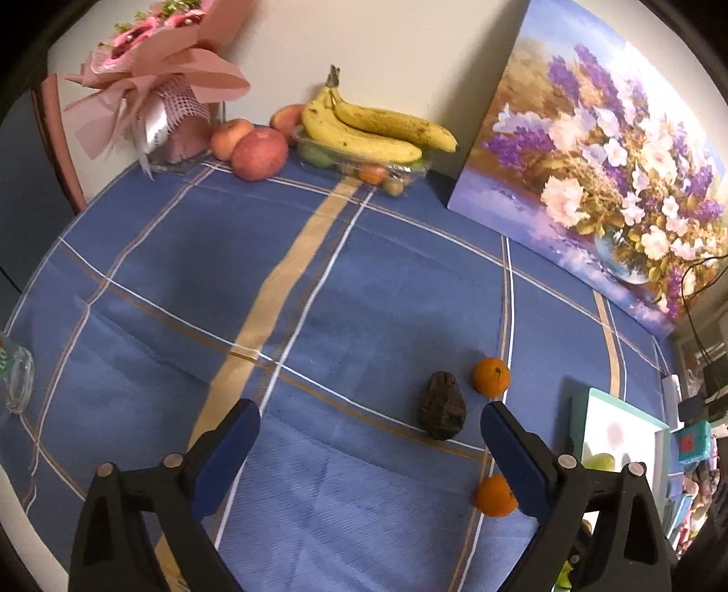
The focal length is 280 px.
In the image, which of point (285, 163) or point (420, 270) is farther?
point (285, 163)

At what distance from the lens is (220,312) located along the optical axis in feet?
0.731

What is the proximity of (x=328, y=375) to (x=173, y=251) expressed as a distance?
216 mm

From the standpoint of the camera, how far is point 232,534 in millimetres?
142

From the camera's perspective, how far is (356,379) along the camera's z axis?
22.1 cm

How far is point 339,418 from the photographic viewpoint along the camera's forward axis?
0.668 ft

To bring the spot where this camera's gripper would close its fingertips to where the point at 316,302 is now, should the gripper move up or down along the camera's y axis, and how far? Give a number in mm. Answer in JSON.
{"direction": "up", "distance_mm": 50}

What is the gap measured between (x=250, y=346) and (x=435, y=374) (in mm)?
155

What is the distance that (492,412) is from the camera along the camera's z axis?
0.098 meters

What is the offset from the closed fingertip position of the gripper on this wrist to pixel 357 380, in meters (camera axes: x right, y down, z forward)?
(-0.008, 0.013, 0.090)

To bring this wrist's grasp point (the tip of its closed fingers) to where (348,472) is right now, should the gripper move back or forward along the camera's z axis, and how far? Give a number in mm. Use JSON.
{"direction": "forward", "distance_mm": 54}

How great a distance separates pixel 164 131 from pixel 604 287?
26.68 inches

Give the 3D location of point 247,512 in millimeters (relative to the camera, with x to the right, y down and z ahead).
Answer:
(-87, 140, 153)

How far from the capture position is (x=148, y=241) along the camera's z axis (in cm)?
24.1

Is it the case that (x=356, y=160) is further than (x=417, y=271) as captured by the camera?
Yes

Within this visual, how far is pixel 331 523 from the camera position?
16.3 centimetres

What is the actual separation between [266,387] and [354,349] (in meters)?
0.079

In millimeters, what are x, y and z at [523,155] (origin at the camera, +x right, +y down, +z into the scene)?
(198, -211, 271)

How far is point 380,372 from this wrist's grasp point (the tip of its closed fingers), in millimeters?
98

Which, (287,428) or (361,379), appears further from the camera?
(361,379)

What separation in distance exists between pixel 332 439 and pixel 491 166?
14.09 inches

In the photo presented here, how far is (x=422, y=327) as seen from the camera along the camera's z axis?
0.255 meters

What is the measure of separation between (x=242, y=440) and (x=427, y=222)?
31.9 cm

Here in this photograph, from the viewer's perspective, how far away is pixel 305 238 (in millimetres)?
278

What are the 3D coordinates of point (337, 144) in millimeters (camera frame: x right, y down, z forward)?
(-38, -216, 293)
